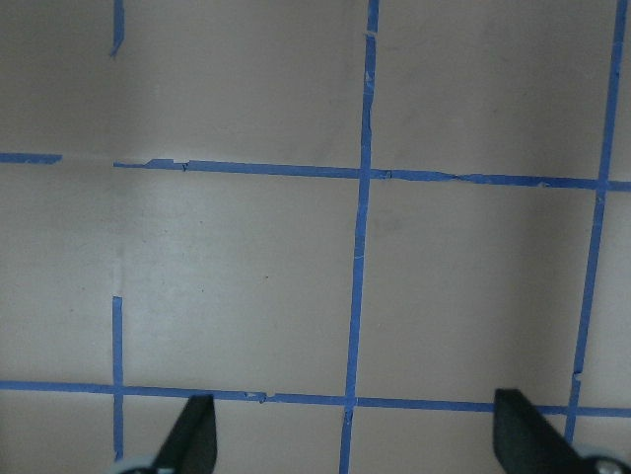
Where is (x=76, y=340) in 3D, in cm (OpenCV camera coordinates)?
(-25.4, 10.9, 48.3)

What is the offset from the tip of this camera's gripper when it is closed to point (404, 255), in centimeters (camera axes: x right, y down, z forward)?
(7.7, -3.9, 30.9)

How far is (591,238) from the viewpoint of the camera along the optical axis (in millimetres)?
466

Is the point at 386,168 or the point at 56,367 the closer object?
the point at 386,168

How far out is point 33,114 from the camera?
452 mm

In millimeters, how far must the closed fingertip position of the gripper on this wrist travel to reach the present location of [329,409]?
356

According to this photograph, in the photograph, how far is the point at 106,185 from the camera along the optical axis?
0.461 metres

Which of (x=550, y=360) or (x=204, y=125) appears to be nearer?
(x=204, y=125)

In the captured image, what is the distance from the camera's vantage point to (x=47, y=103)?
450 millimetres

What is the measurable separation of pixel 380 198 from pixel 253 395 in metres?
0.247

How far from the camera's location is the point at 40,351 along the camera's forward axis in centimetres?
48.4

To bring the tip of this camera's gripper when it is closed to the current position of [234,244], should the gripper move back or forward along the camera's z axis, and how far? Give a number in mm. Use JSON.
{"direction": "forward", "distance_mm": 308}

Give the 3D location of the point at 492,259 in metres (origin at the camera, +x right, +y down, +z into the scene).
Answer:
(0.179, 0.023, 0.469)

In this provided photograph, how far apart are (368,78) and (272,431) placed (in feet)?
1.245

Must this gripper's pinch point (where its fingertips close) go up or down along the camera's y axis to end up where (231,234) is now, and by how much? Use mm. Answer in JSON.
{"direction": "up", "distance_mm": 60}

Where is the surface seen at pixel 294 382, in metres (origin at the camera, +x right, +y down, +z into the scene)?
(-0.025, 0.155, 0.488)

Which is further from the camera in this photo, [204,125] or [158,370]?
[158,370]

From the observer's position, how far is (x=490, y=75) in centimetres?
44.5

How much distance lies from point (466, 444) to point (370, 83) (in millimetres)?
394

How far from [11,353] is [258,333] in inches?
10.43

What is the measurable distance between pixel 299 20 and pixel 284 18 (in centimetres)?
1.4

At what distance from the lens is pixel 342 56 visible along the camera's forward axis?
1.453ft

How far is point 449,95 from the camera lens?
448mm

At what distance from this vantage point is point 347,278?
1.551ft

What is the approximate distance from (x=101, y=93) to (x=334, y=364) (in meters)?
0.361
